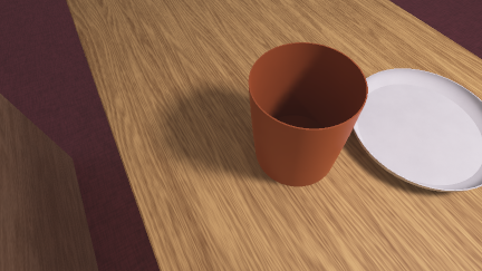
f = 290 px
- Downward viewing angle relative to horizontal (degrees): 57
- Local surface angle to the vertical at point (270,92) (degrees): 2
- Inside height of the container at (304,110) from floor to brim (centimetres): 12.0
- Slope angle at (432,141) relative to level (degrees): 0
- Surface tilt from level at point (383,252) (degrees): 0
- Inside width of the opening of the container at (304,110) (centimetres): 10.7
